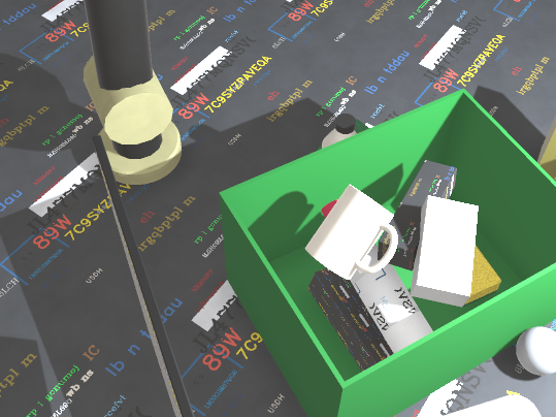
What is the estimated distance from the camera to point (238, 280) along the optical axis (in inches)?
41.05

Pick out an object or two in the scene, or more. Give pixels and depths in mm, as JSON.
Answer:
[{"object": "mug", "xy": [352, 234], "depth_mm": 921}]

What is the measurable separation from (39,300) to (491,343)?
2.136ft

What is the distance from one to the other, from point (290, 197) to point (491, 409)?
38.5 centimetres

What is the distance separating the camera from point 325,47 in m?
1.42

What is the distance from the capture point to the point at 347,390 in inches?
31.43

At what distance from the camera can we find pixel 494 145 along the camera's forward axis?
103.2 centimetres

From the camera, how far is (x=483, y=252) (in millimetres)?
1143

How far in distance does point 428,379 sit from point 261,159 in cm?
49.0

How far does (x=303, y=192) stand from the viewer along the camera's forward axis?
1.03 m

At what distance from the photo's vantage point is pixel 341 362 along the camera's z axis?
40.75 inches

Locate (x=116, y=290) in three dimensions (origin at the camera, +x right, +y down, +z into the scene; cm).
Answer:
(-24.1, 12.2, 110.5)

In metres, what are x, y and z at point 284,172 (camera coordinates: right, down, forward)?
(0.008, -0.048, 0.969)

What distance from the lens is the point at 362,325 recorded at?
1002mm
